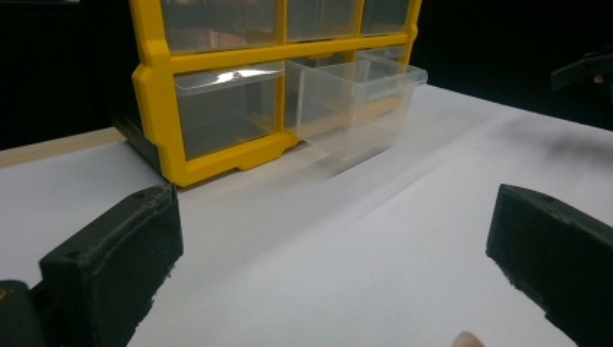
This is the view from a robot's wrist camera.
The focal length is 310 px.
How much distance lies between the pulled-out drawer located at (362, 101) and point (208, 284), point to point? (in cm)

19.2 centimetres.

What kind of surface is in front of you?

It is a flat, plain white surface.

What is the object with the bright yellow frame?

A small drawer cabinet

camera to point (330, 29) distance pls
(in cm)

35.3 centimetres.

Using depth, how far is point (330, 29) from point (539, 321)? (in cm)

32.4 centimetres.

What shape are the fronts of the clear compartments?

Roughly rectangular

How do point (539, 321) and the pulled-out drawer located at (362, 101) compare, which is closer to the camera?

Point (539, 321).

